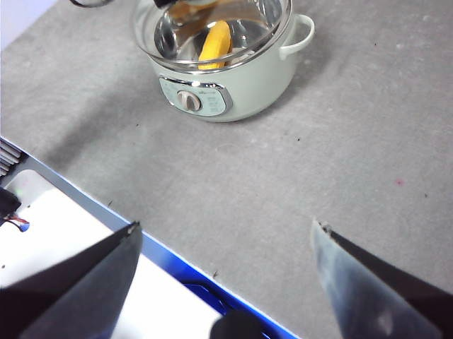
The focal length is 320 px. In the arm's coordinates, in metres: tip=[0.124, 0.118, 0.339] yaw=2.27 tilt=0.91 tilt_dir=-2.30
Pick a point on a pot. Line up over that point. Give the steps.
Pot: pixel (228, 86)
Where the gripper would land: (275, 321)
Gap right in the picture ≈ -0.044 m
Gap up in the picture ≈ 0.299 m
Picture right, in the arm's axes = (cos(yaw), sin(yaw)) = (cos(2.27), sin(2.27)) = (-0.644, 0.765)
Picture up, in the arm's axes = (-sin(yaw), cos(yaw)) = (-0.765, -0.644)
Move = gap right × picture right + gap up × picture up = -0.044 × (-0.644, 0.765) + 0.299 × (-0.765, -0.644) = (-0.200, -0.226) m
New position = tip + move = (0.124, 0.118) + (-0.200, -0.226) = (-0.076, -0.108) m
Length of the move = √((-0.200)² + (-0.226)²) = 0.302 m
Lined up already (within 0.02 m)? 0.302 ≥ 0.02, so no
